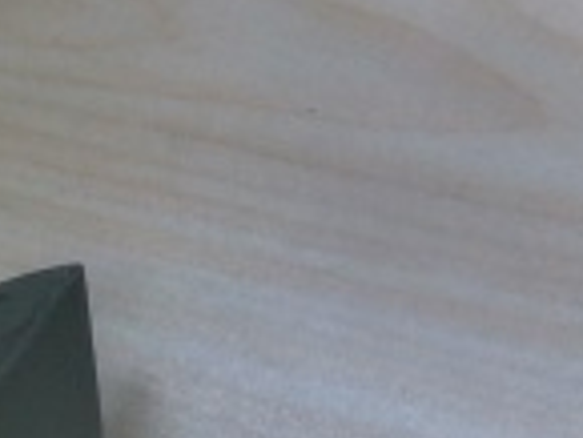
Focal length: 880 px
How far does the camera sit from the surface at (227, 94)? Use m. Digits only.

0.130

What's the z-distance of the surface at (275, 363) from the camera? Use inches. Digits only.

4.2

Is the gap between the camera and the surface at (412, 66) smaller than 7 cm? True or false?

False.

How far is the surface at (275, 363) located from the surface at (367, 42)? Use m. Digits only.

0.053

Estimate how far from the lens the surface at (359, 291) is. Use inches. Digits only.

4.4

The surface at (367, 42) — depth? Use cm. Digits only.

13.4

